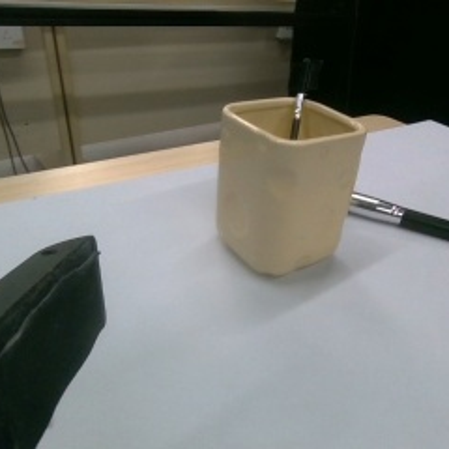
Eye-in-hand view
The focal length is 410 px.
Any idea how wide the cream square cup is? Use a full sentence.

The cream square cup has a width of 10 centimeters.

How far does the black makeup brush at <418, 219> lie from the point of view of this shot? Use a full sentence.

The distance from the camera to the black makeup brush at <418, 219> is 37 centimeters.

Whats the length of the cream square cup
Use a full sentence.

The actual length of the cream square cup is close to 14 centimeters.

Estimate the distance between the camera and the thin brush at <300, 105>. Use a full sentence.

The scene depth at the thin brush at <300, 105> is 31 centimeters.

